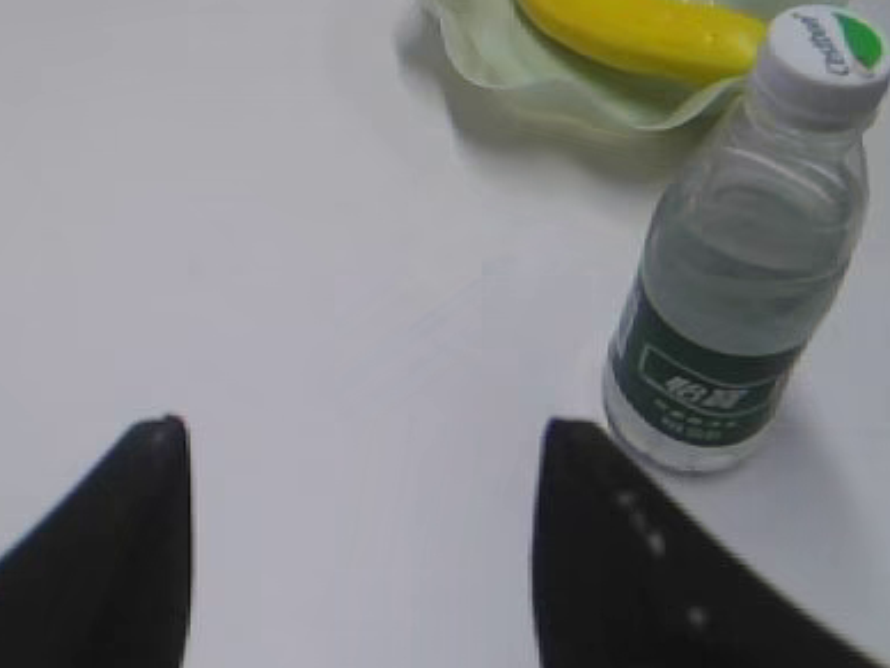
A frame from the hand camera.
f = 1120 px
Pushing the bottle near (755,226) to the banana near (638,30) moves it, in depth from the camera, farther
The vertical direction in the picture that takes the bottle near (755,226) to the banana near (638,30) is up.
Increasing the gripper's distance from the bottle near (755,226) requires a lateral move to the left.
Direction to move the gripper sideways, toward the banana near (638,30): right.
